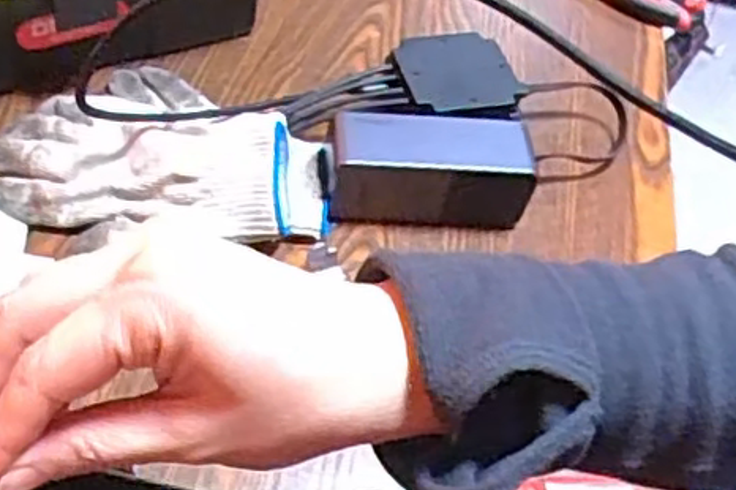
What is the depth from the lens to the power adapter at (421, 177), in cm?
59.8
